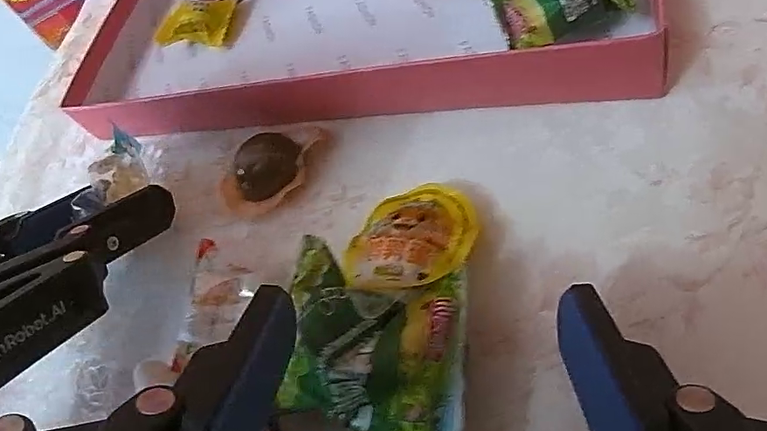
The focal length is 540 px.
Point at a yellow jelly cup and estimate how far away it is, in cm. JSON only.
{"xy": [414, 237], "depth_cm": 14.6}
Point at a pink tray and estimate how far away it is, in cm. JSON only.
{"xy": [377, 92], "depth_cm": 18.3}
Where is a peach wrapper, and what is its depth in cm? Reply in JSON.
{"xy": [266, 167], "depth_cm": 19.0}
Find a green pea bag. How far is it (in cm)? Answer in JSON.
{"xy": [387, 369], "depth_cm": 12.4}
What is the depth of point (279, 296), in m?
0.105
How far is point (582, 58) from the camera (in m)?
0.153
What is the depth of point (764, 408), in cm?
10.9
